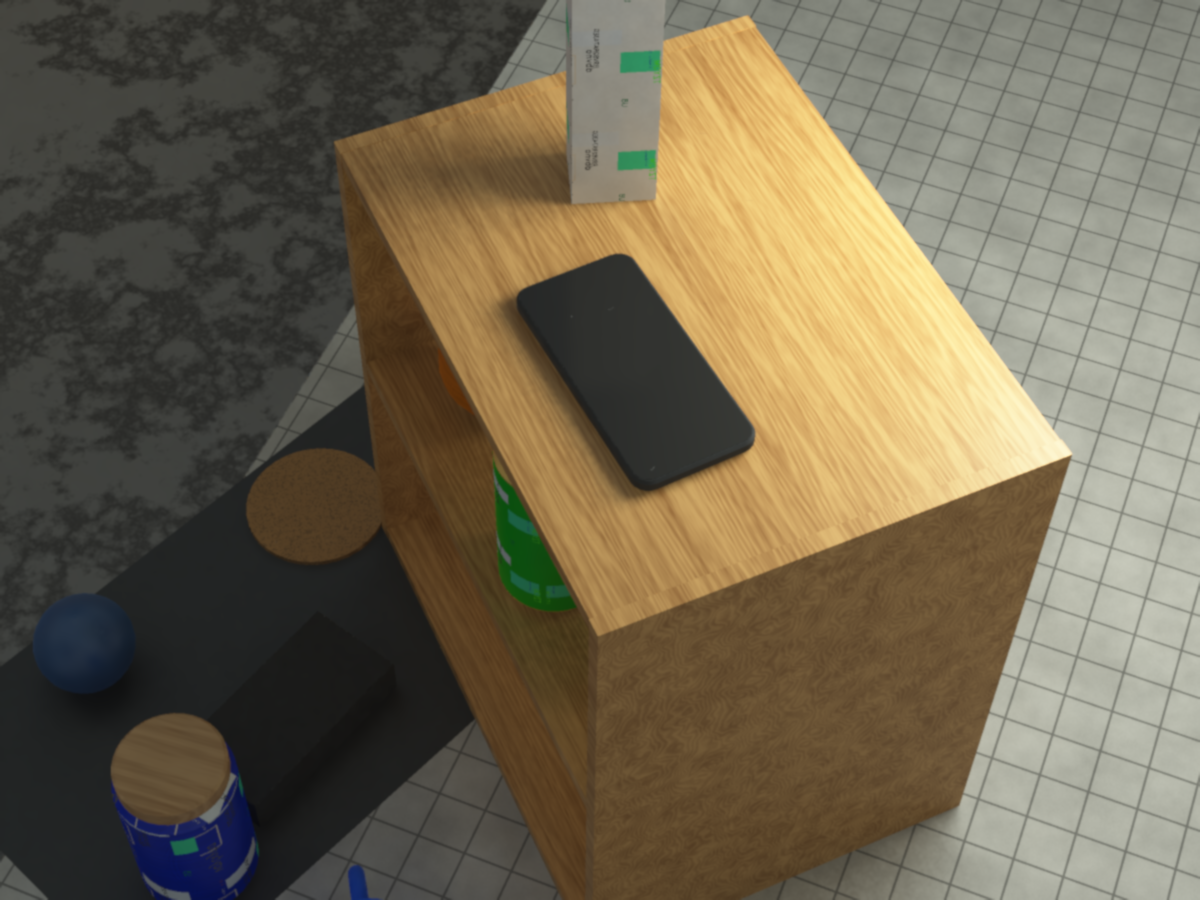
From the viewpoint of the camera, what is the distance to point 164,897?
4.249 feet

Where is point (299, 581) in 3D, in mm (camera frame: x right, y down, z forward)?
(-211, 92, 1461)

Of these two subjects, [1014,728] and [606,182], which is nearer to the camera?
[606,182]

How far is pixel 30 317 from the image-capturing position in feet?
9.09

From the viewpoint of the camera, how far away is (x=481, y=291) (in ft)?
3.67

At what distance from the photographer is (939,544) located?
106.7cm

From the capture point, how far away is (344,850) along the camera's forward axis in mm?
1337

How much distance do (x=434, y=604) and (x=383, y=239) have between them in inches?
14.42

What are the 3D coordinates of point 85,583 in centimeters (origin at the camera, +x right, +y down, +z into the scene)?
(-62.3, 16.2, 251.8)

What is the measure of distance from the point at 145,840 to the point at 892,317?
0.54m

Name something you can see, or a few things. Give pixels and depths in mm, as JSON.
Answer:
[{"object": "jar", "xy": [184, 809], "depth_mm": 1208}, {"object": "coaster", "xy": [315, 506], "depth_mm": 1495}]

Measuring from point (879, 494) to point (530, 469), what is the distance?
175 millimetres

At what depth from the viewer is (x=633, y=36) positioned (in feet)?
3.48

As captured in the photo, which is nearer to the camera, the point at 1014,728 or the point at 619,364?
the point at 619,364

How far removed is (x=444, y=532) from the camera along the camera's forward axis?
4.838 ft

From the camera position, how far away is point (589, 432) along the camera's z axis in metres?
1.06

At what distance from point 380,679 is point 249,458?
4.247 ft

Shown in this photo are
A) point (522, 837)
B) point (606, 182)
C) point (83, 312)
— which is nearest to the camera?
point (606, 182)
